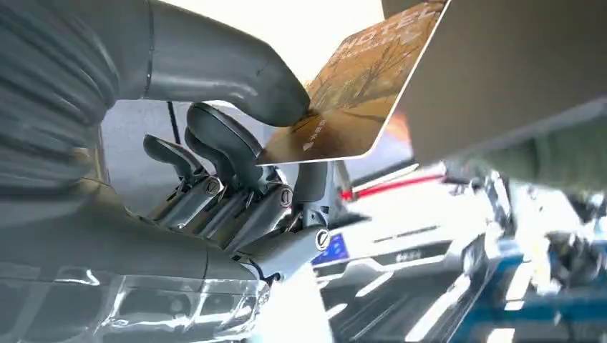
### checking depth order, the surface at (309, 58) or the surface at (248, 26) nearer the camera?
surface at (248, 26)

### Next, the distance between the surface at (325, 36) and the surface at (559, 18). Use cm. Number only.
29.5

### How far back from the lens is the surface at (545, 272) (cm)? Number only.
187.7

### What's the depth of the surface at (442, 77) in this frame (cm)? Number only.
28.2

